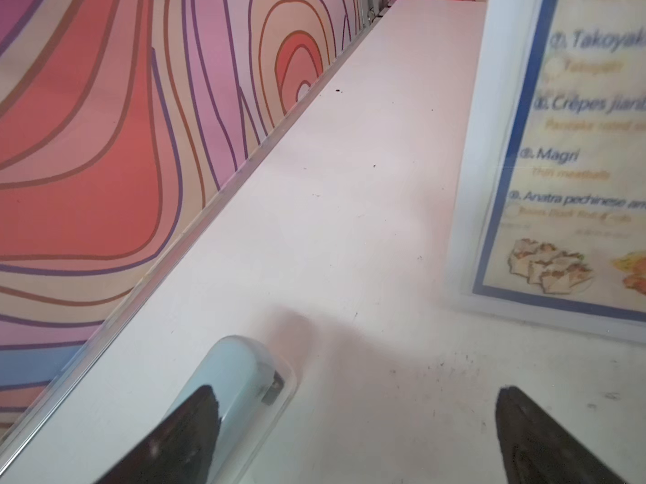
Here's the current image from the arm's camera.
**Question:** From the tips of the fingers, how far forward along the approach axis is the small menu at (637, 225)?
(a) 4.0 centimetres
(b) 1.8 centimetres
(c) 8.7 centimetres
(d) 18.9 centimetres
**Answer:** (a) 4.0 centimetres

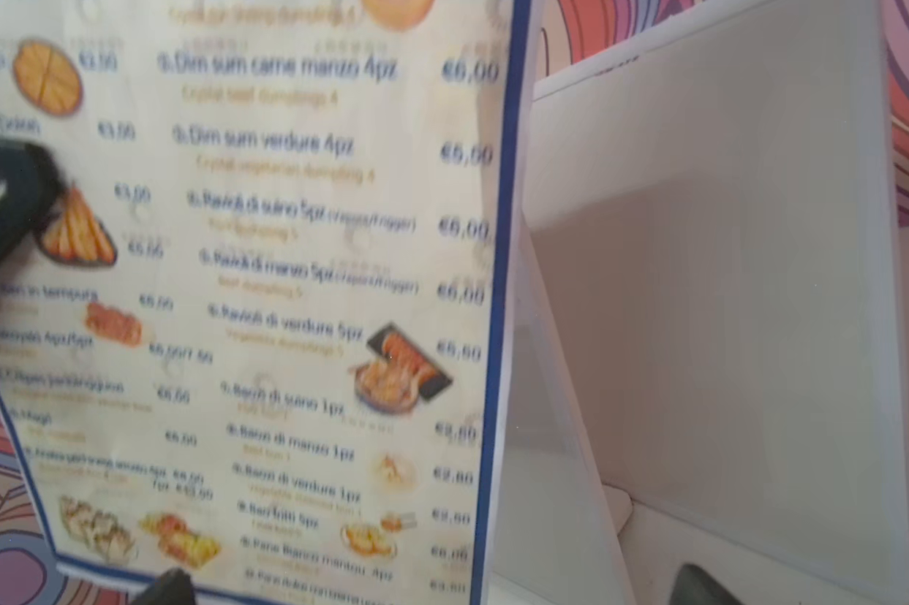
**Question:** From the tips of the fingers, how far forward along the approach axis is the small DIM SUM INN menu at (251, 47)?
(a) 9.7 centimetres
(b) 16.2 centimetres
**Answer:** (a) 9.7 centimetres

